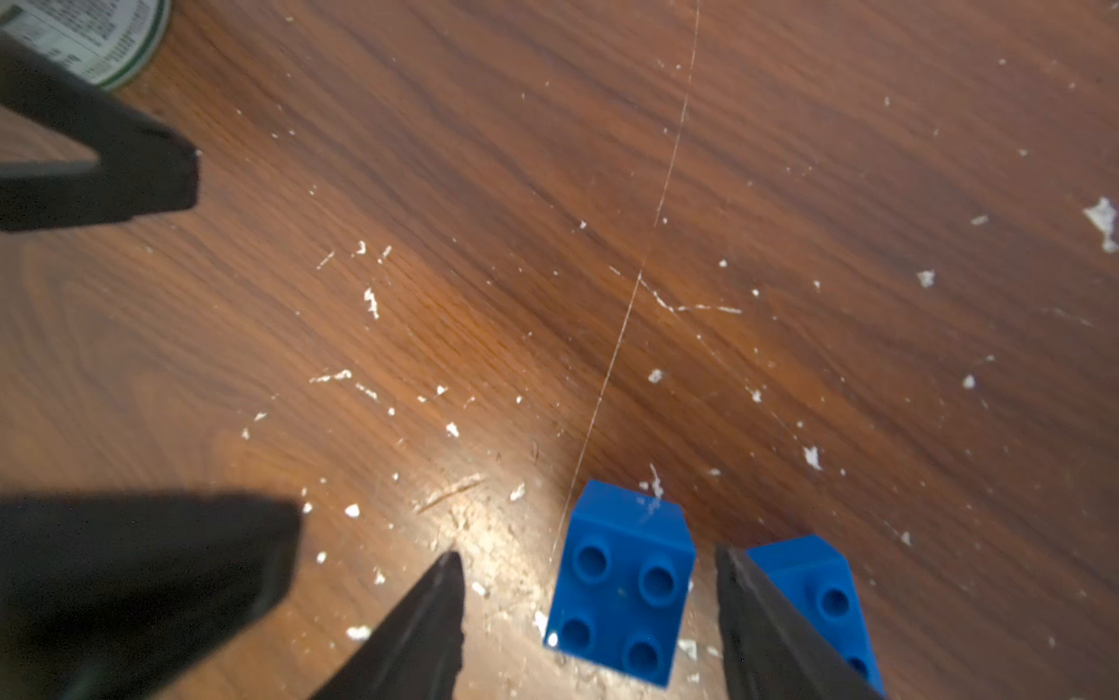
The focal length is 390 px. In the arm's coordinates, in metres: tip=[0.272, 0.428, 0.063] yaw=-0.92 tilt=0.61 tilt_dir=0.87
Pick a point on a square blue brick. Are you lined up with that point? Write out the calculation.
Square blue brick: at (623, 581)
Where the gripper would land if it went straight down: (579, 576)
Gap right in the picture ≈ 0.011 m
Gap up in the picture ≈ -0.001 m
Picture right, in the arm's axes = (cos(yaw), sin(yaw)) = (cos(-0.92), sin(-0.92)) = (0.606, -0.796)
Picture up, in the arm's axes = (-sin(yaw), cos(yaw)) = (0.796, 0.606)
Move = gap right × picture right + gap up × picture up = 0.011 × (0.606, -0.796) + (-0.001) × (0.796, 0.606) = (0.006, -0.009) m
New position = tip + move = (0.272, 0.428) + (0.006, -0.009) = (0.278, 0.419) m
Length of the move = √(0.006² + (-0.009)²) = 0.011 m
Lined up (within 0.02 m)? 0.011 < 0.02, so yes
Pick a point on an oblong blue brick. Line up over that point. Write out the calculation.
Oblong blue brick: at (829, 594)
Where the gripper would land if it went straight down: (579, 576)
Gap right in the picture ≈ 0.065 m
Gap up in the picture ≈ -0.008 m
Picture right, in the arm's axes = (cos(yaw), sin(yaw)) = (cos(-0.92), sin(-0.92)) = (0.606, -0.796)
Picture up, in the arm's axes = (-sin(yaw), cos(yaw)) = (0.796, 0.606)
Move = gap right × picture right + gap up × picture up = 0.065 × (0.606, -0.796) + (-0.008) × (0.796, 0.606) = (0.033, -0.057) m
New position = tip + move = (0.272, 0.428) + (0.033, -0.057) = (0.305, 0.371) m
Length of the move = √(0.033² + (-0.057)²) = 0.066 m
Lined up to begin with (within 0.02 m)? 0.066 ≥ 0.02, so no
